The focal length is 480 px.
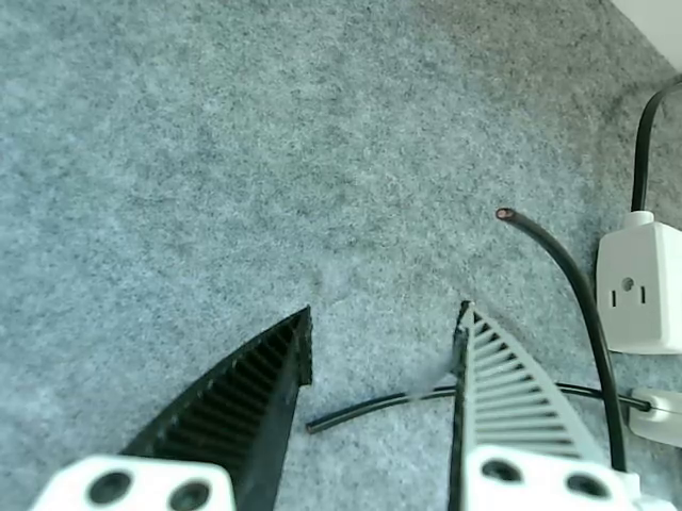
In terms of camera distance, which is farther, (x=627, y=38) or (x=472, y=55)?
(x=627, y=38)

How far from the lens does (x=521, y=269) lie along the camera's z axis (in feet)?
0.618

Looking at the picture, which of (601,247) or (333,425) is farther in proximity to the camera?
(601,247)

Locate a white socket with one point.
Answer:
(639,282)

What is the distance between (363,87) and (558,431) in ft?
0.436

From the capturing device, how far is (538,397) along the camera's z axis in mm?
101

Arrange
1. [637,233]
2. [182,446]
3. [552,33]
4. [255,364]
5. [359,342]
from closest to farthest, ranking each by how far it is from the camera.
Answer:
[182,446], [255,364], [359,342], [637,233], [552,33]

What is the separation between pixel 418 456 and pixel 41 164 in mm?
142

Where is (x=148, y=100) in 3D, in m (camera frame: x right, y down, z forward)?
(-0.058, -0.047, 0.148)

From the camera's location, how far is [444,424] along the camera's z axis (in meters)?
0.161

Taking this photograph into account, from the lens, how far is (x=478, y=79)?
200 mm

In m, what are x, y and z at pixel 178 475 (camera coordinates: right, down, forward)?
(-0.023, 0.032, 0.070)

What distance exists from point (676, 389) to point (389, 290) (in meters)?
0.143

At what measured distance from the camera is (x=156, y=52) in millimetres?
151

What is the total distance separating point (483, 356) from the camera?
0.116 metres

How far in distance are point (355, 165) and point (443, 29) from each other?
0.078 meters

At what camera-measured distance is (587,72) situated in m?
0.228

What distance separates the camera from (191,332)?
13.8 cm
